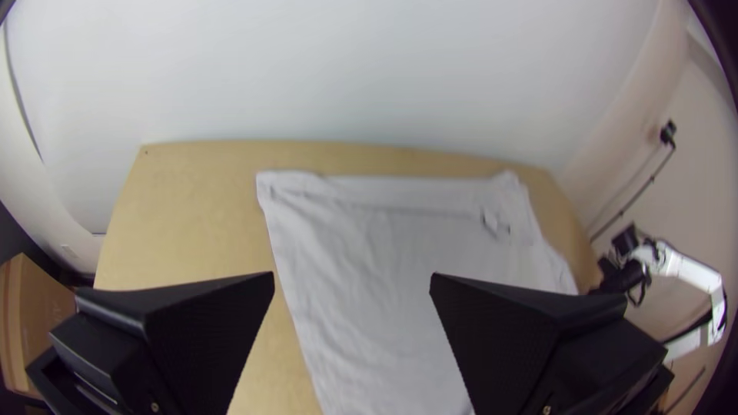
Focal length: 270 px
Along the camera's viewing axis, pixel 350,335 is 0.32 m out.
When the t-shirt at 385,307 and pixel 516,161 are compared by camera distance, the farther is pixel 516,161.
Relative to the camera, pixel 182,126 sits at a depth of 0.44 m.
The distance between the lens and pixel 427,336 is 0.34 m.
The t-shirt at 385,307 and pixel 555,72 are 0.72 m apart.
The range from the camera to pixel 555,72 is 0.48 m.
